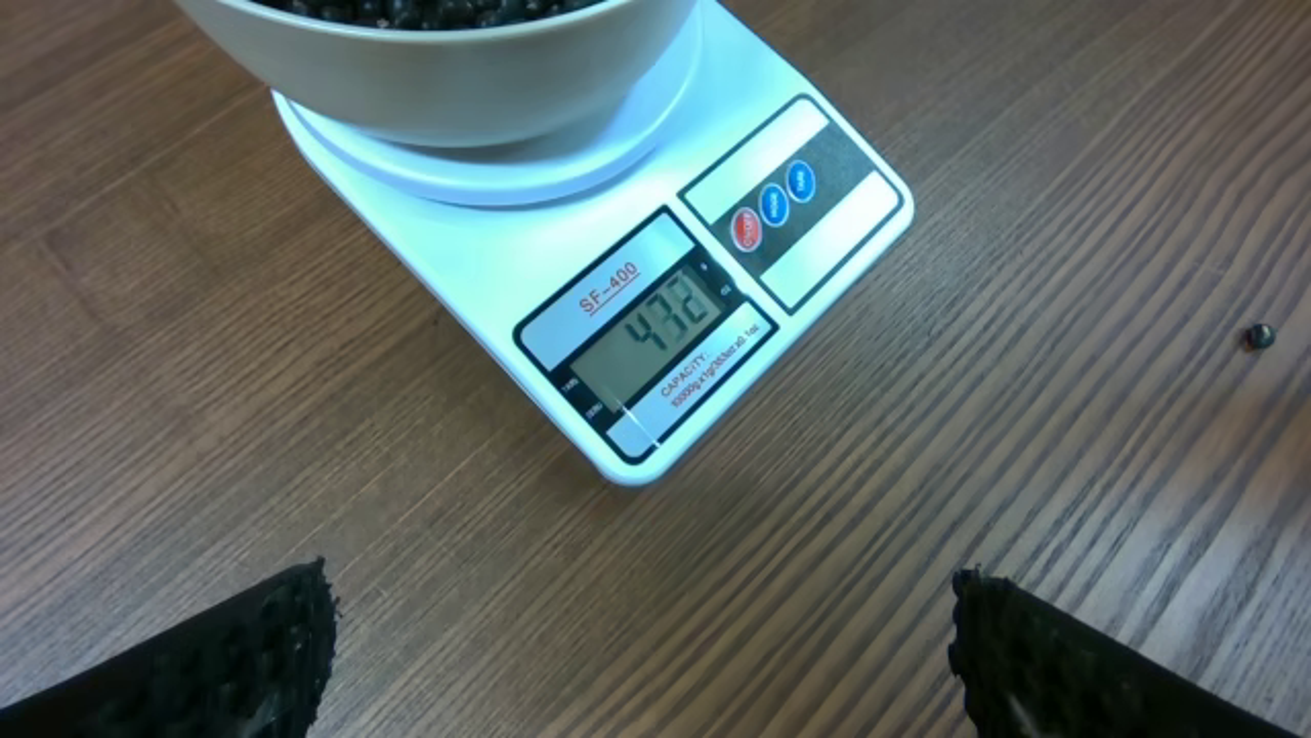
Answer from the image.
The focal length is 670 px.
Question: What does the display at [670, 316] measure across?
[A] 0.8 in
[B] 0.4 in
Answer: A

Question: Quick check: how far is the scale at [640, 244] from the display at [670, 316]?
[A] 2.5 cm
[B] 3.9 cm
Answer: A

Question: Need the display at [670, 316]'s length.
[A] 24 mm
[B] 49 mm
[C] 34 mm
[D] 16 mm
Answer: B

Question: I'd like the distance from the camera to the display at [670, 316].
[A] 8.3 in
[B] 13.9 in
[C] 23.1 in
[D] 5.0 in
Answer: A

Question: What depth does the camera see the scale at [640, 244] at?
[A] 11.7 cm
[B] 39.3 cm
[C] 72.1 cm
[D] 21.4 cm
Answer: D

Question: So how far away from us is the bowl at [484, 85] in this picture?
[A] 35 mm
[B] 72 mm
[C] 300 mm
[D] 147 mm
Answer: D

